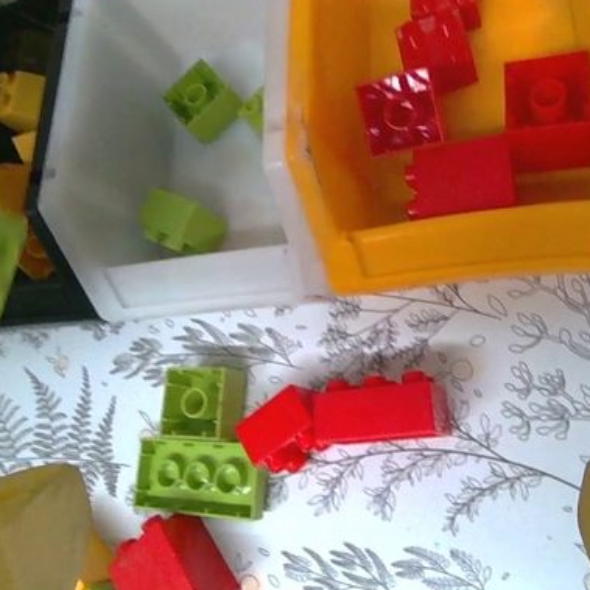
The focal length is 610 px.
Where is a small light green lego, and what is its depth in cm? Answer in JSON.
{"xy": [203, 101], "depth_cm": 32.4}
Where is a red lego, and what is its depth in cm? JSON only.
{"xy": [172, 576], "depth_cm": 24.2}
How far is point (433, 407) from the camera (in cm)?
22.5
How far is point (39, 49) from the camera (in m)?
0.364
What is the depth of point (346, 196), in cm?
24.9
